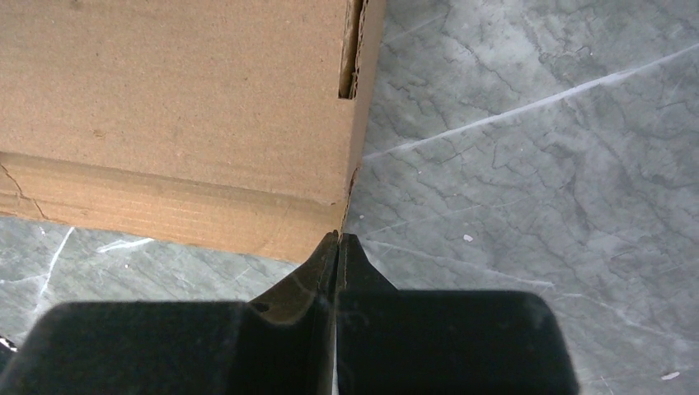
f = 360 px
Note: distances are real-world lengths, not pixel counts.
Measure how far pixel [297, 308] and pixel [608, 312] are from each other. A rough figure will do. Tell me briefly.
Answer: Straight line: 165 mm.
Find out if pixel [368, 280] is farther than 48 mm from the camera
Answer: yes
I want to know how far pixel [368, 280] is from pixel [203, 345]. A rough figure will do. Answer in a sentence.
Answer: The distance is about 63 mm.
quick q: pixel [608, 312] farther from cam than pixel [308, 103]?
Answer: yes
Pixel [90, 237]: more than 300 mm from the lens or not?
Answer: no
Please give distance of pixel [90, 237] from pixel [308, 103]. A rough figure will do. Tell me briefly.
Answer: Approximately 158 mm.
